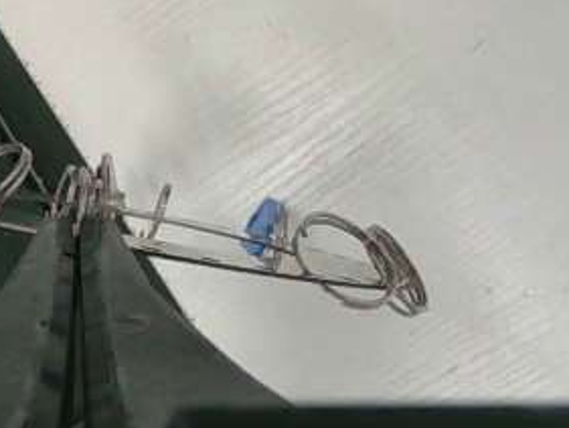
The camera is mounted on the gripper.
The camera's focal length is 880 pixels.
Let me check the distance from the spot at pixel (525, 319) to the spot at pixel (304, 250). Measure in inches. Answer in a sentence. The distance separating the spot at pixel (525, 319) and the spot at pixel (304, 250) is roughly 3.6 in.
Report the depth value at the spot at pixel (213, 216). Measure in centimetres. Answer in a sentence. In camera coordinates, the spot at pixel (213, 216) has a depth of 39.7 cm.
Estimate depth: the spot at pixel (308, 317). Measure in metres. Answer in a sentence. Looking through the camera, the spot at pixel (308, 317) is about 0.395 m away.
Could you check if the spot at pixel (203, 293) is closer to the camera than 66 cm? yes
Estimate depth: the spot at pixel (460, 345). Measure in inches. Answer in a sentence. Looking through the camera, the spot at pixel (460, 345) is about 15.3 in away.
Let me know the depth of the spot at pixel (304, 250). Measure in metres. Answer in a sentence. The spot at pixel (304, 250) has a depth from the camera of 0.394 m.
